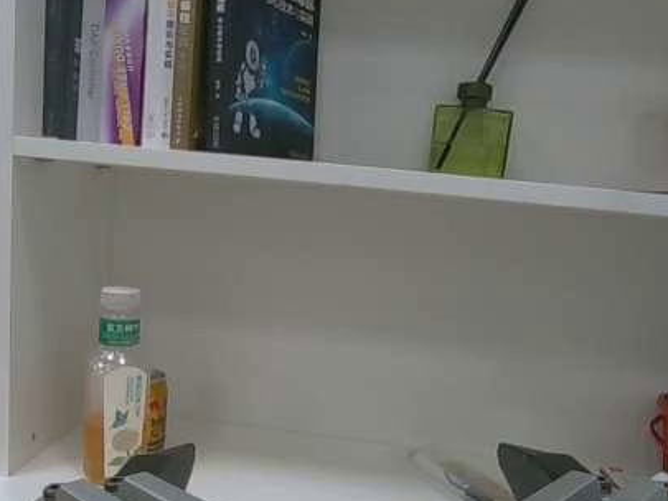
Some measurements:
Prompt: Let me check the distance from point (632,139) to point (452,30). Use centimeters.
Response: 24 cm.

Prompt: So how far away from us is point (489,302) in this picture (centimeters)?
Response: 80 cm.

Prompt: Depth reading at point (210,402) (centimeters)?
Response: 83 cm.

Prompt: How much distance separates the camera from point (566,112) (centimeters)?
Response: 78 cm.

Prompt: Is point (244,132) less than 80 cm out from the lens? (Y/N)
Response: Y.

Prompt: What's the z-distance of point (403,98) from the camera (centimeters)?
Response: 79 cm.

